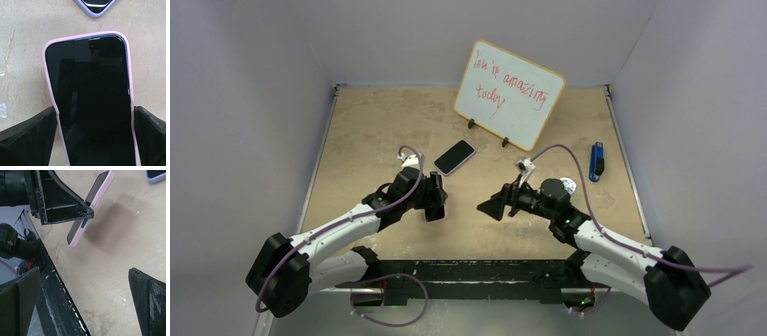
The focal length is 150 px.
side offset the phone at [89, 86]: left by 0.6 cm
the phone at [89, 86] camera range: 12.8 cm
